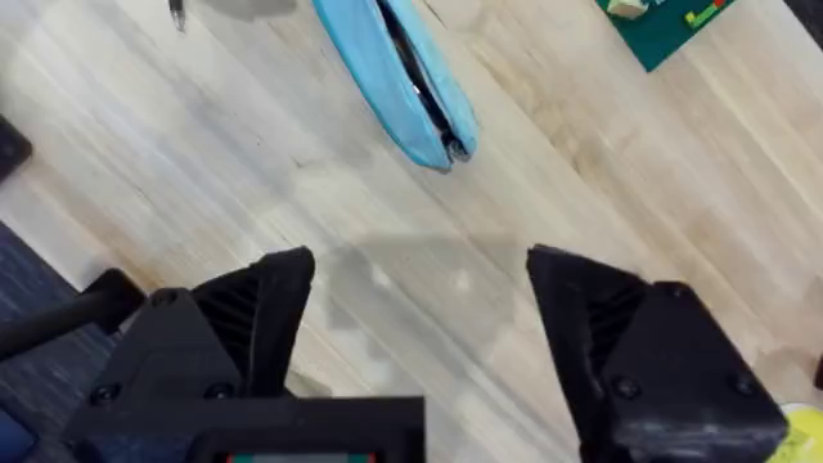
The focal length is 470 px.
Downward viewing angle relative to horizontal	83°
